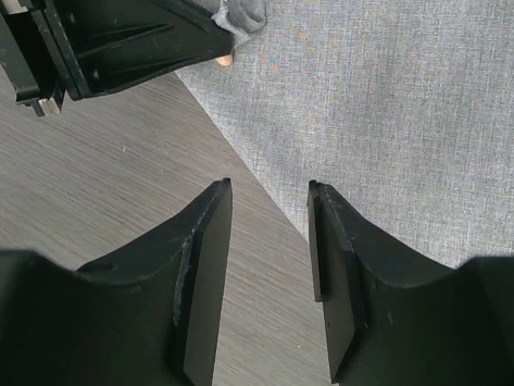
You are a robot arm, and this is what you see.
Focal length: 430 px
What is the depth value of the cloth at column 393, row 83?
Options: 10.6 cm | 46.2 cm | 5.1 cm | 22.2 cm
22.2 cm
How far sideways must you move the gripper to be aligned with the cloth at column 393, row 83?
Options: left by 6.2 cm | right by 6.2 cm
right by 6.2 cm
